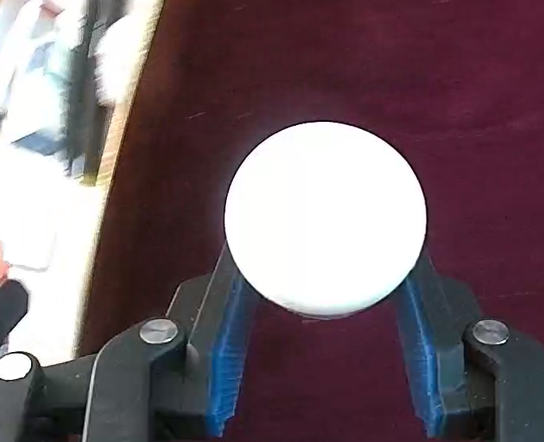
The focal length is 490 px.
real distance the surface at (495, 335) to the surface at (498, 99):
13.3 cm
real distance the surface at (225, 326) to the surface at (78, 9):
30.3 cm
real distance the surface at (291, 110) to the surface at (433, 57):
6.9 cm
